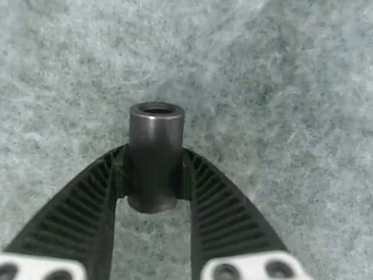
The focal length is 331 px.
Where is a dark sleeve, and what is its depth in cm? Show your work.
Position in the image: (155, 148)
Opposite edges: (152, 213), (157, 101)
Size in the image = sqrt((157 - 152)^2 + (213 - 101)^2) = 112 px
Real size: about 4.1 cm
Distance from the camera = focal length * real size / size in the image = 331 * 4.1 / 112 = 12.1 cm
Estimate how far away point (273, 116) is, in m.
0.138
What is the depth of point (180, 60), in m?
0.132
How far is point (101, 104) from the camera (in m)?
0.129
